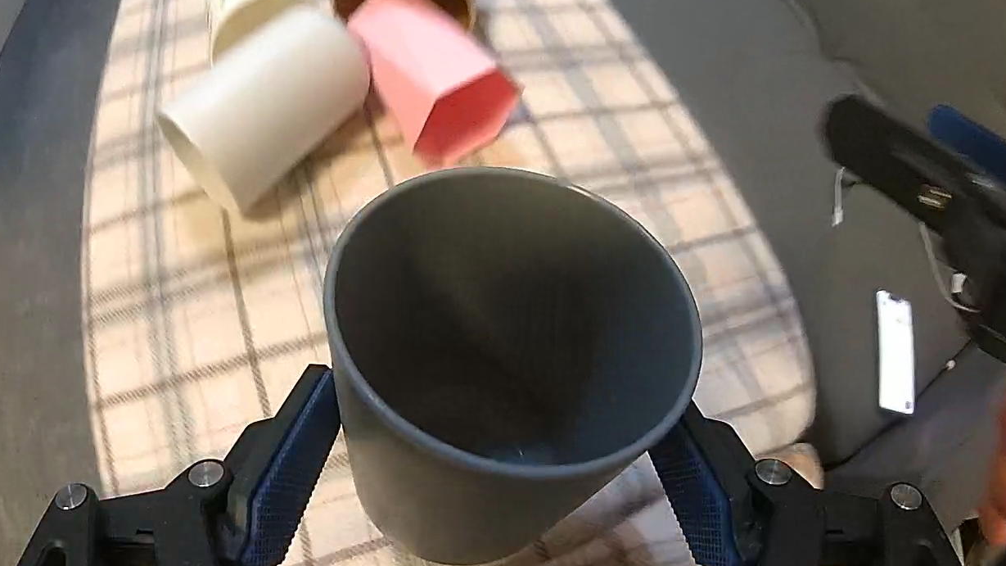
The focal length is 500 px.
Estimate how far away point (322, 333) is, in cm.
22.8
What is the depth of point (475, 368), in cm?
15.2
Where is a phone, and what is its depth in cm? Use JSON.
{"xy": [897, 350], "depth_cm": 47.6}
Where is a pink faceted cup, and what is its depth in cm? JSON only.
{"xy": [441, 83], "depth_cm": 22.9}
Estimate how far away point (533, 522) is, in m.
0.090
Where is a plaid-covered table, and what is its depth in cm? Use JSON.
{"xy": [587, 138], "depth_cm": 30.1}
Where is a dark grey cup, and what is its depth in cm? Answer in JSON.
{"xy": [507, 362], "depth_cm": 14.9}
